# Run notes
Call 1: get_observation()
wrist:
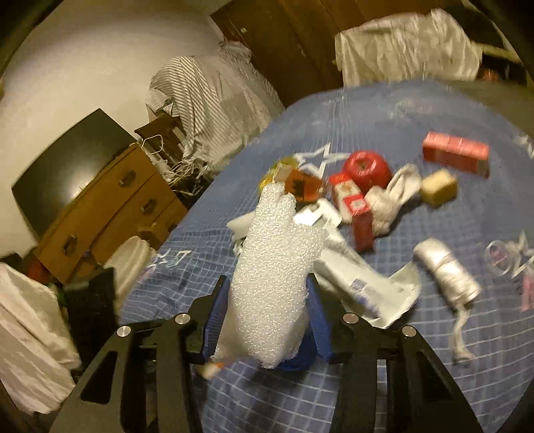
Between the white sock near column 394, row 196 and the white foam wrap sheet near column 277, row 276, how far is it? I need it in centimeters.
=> ~17.4 centimetres
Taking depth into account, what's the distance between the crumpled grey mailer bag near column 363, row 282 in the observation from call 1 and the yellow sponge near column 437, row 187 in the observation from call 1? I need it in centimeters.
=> ~17.0 centimetres
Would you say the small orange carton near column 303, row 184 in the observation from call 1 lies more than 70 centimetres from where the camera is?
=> no
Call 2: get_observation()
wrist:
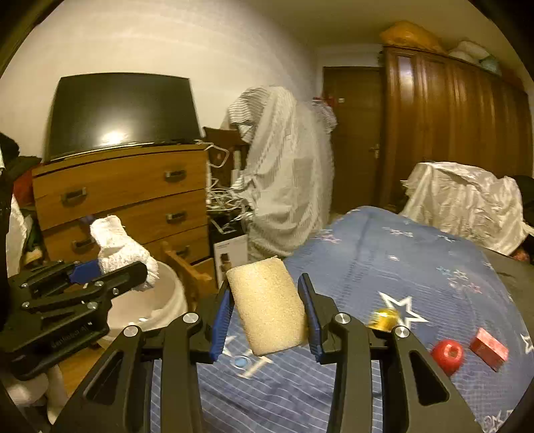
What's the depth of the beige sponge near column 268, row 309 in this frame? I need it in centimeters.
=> ~9.2 centimetres
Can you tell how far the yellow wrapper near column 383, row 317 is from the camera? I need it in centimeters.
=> ~31.6 centimetres
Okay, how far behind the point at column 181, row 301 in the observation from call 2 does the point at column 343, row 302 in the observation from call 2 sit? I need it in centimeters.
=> ~5.7 centimetres
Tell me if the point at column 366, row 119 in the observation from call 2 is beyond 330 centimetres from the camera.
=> no
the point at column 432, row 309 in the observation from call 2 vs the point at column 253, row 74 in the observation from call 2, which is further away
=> the point at column 253, row 74 in the observation from call 2
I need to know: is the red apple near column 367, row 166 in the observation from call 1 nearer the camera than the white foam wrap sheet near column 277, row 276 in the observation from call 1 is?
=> no
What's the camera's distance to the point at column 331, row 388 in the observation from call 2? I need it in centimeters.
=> ~22.3 centimetres
